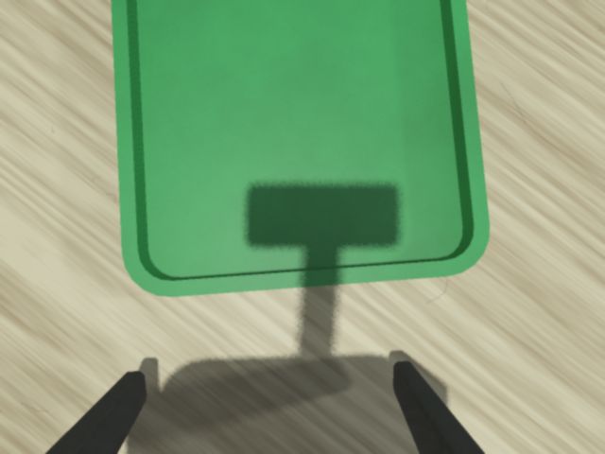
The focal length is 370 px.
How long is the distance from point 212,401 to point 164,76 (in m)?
0.144

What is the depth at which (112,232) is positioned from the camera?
0.164m

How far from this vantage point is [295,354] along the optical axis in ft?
0.529

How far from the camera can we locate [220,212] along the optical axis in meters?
0.162

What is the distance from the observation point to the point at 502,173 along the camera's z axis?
0.547 feet

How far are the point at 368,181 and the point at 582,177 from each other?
0.097 metres

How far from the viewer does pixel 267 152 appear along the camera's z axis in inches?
6.45

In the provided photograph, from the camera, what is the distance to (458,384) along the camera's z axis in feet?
0.527

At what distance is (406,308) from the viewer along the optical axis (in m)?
0.163

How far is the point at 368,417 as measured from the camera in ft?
0.524

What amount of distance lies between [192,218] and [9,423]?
0.117 m

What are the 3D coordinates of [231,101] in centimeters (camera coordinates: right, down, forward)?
(-3.2, -5.6, 16.5)

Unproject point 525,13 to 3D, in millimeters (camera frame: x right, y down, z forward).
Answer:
(103, -98, 172)

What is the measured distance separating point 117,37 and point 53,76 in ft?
0.130
